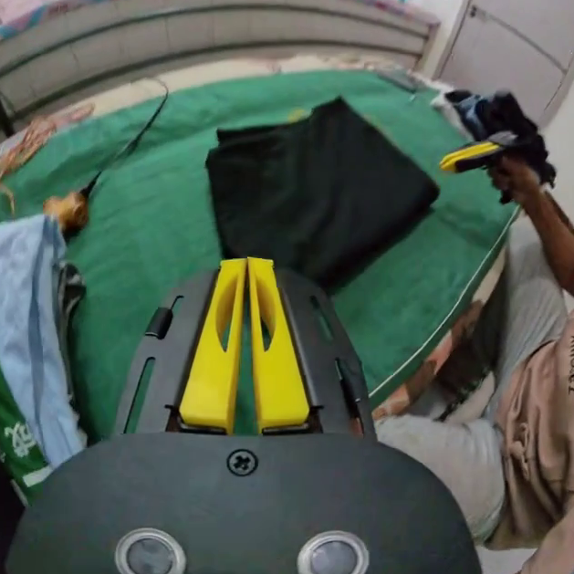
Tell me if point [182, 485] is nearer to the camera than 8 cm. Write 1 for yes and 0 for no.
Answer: 1
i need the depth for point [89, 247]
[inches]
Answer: I'd estimate 12 in.
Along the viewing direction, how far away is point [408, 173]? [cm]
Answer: I'd estimate 44 cm.
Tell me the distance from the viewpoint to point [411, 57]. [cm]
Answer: About 160 cm from the camera.
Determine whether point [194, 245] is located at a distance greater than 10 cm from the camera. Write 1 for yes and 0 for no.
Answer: 1
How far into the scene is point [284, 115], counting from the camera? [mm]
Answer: Somewhere near 495 mm.
